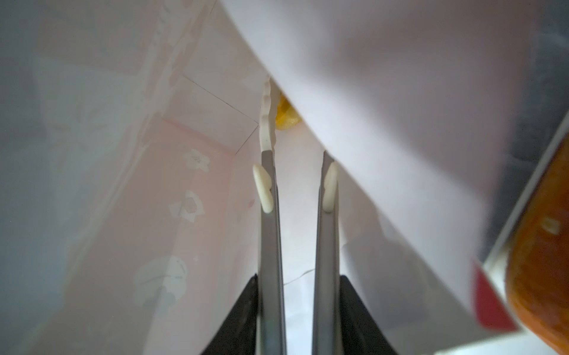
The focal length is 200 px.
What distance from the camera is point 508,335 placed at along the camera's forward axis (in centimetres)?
12.0

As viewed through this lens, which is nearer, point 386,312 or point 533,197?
point 533,197

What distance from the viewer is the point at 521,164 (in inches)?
4.98

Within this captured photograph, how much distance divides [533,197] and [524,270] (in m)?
0.038

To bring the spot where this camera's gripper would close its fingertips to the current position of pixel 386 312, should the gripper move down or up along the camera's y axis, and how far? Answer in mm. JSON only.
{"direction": "down", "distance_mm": 60}

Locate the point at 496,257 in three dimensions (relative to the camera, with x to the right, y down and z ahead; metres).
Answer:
(0.123, 0.050, 0.123)

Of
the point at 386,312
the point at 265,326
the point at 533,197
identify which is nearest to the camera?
the point at 265,326

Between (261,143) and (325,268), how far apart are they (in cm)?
7.4

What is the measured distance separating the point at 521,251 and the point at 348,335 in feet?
0.360

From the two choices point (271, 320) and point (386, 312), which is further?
point (386, 312)

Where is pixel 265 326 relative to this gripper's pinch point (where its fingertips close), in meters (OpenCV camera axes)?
(-0.010, 0.002, -0.023)

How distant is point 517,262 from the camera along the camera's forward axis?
107mm

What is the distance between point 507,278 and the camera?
11.1cm

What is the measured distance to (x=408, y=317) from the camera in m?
0.156

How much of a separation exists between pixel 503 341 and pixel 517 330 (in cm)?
1.0

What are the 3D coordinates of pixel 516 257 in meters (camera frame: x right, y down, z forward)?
(0.119, 0.044, 0.108)

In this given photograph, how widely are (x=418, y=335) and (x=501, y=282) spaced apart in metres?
0.068

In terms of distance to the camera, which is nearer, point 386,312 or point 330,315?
point 330,315

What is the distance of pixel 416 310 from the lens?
0.502ft

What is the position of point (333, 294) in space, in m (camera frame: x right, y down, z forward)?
(0.014, 0.045, 0.078)

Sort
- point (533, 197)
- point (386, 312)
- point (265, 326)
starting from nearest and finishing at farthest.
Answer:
point (265, 326) < point (533, 197) < point (386, 312)

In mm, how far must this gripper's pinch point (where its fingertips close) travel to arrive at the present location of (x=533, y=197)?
139

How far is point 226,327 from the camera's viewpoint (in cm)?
6.3

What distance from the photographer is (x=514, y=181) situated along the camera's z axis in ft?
0.423

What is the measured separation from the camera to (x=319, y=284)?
0.081 metres
